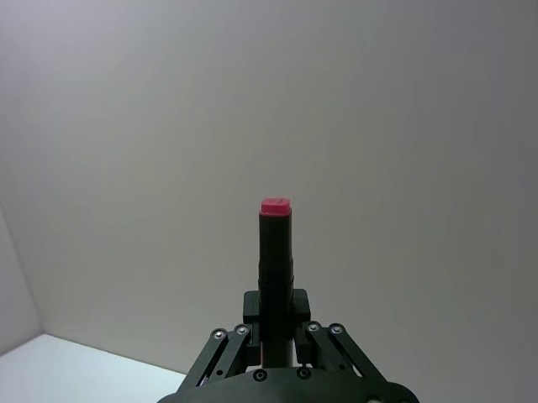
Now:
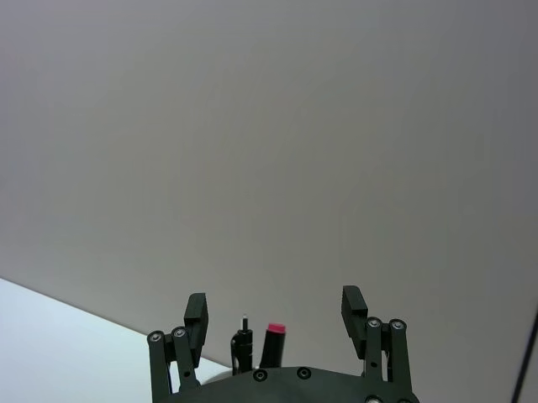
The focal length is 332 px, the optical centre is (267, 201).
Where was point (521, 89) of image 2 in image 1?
[475, 134]
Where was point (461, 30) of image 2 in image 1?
[413, 99]
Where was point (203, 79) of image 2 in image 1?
[226, 169]
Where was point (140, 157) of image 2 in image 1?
[191, 236]
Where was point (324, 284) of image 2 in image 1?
[362, 319]
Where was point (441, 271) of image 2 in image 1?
[459, 293]
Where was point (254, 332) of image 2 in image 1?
hidden
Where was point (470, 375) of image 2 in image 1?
[517, 388]
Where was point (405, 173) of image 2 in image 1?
[403, 215]
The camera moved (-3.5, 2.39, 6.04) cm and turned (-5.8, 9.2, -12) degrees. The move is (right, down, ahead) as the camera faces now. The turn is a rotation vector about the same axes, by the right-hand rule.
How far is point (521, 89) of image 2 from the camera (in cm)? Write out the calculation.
In image 1: (475, 134)
Lens distortion: small
Without the rotation = (475, 134) rotated by (5.8, -9.2, 12) degrees = (422, 143)
Shift in x = 422 - 521 = -99 px
Pixels from centre = 422 - 267 = 155 px
Depth = (focal length * move right - pixels from centre * move ahead) / shift = (332 * (-3.5) - 155 * 6.04) / (-99) = (-1162 - 936.2) / (-99) = -2098.2 / (-99) = 21.2 cm
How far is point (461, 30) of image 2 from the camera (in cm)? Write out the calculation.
In image 1: (413, 99)
Lens distortion: small
Without the rotation = (413, 99) rotated by (5.8, -9.2, 12) degrees = (377, 95)
Shift in x = 377 - 461 = -84 px
Pixels from centre = 377 - 267 = 110 px
Depth = (focal length * move right - pixels from centre * move ahead) / shift = (332 * (-3.5) - 110 * 6.04) / (-84) = (-1162 - 664.4) / (-84) = -1826.4 / (-84) = 21.7 cm
